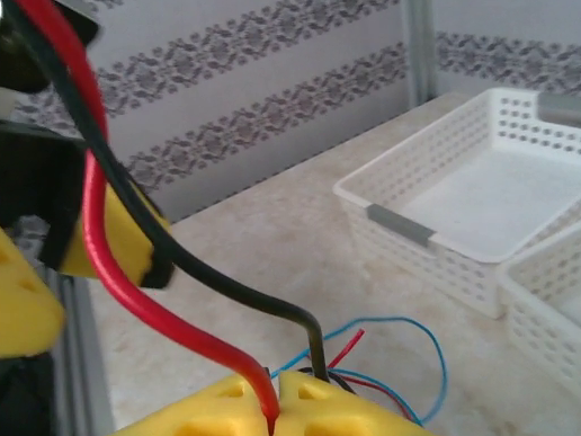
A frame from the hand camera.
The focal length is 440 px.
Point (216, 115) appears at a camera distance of 712 millimetres.
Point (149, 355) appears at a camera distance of 468 millimetres.
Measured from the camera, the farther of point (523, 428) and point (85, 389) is point (85, 389).
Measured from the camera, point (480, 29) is 718 millimetres away.
